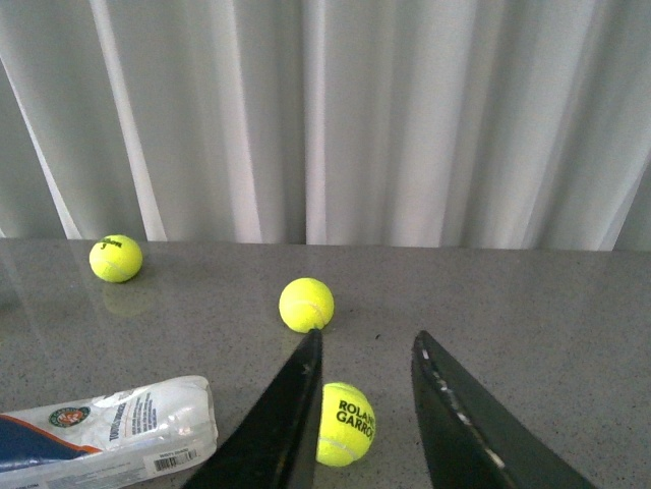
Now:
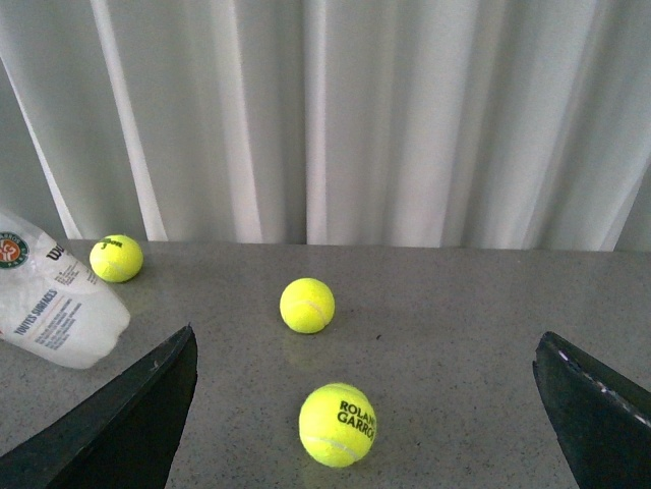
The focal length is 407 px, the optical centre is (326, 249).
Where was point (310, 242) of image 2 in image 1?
[310, 242]
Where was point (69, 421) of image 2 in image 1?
on the gripper
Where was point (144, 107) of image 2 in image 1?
[144, 107]
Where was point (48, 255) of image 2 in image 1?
moved
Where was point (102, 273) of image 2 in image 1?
[101, 273]
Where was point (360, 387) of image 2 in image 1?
[359, 387]
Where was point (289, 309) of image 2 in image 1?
[288, 308]
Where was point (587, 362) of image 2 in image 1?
on the gripper
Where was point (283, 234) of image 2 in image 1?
[282, 234]
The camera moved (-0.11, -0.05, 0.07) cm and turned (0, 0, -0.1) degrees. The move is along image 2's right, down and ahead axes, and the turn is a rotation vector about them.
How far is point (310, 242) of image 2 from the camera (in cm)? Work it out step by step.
Match in image 1: (310, 242)
Lens distortion: small
Corrected for the turn = (310, 242) rotated by (0, 0, 0.1) degrees = (310, 242)
Disparity in x = 310 - 310 = 0 px, too small to triangulate
Estimated depth ~ 72.4 cm
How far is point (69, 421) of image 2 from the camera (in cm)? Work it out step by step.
Match in image 1: it moves with the camera, so can't triangulate
Estimated depth ~ 6.7 cm
